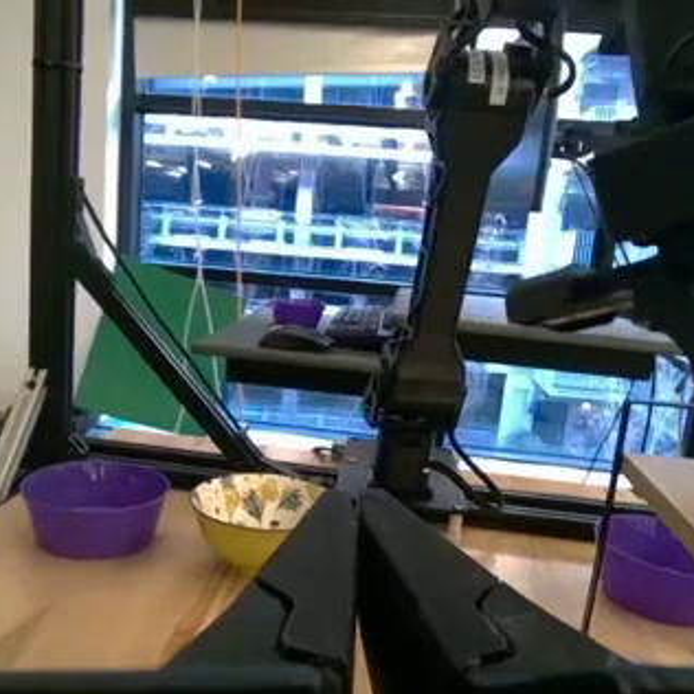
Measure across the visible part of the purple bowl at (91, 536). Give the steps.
True span ≈ 10.3 cm
Opposite edges: (29, 510), (161, 510)
Apparent span = 161 - 29 = 132 px
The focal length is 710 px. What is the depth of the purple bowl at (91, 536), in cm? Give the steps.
Depth = focal length × true span / apparent span = 710 × 10.3 / 132 = 55.4 cm
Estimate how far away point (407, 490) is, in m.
0.696
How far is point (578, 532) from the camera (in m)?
0.686
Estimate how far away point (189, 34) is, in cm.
322.0
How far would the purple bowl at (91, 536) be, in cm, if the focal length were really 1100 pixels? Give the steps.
Depth = focal length × true span / apparent span = 1100 × 10.3 / 132 = 85.8 cm
